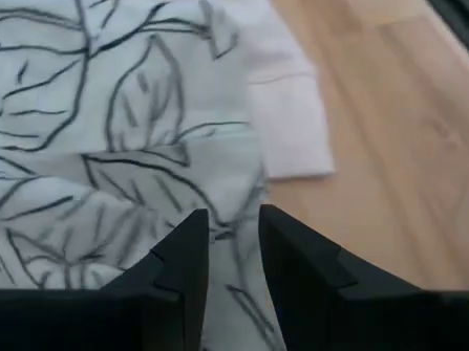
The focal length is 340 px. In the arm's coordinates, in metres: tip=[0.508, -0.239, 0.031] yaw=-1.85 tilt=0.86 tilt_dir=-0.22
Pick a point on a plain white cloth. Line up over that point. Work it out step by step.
Plain white cloth: at (282, 131)
Going straight down, the gripper lands at: (232, 233)
Gap right in the picture ~ 0.022 m
Gap up in the picture ~ 0.044 m
Picture right, in the arm's axes = (cos(yaw), sin(yaw)) = (cos(-1.85), sin(-1.85)) = (-0.276, -0.961)
Picture up, in the arm's axes = (-sin(yaw), cos(yaw)) = (0.961, -0.276)
Move = gap right * picture right + gap up * picture up = 0.022 * (-0.276, -0.961) + 0.044 * (0.961, -0.276) = (0.036, -0.033) m
New position = tip + move = (0.508, -0.239) + (0.036, -0.033) = (0.544, -0.272) m
Distance to move = sqrt(0.036**2 + (-0.033)**2) = 0.049 m
Lined up already (within 0.02 m)? 0.049 >= 0.02, so no
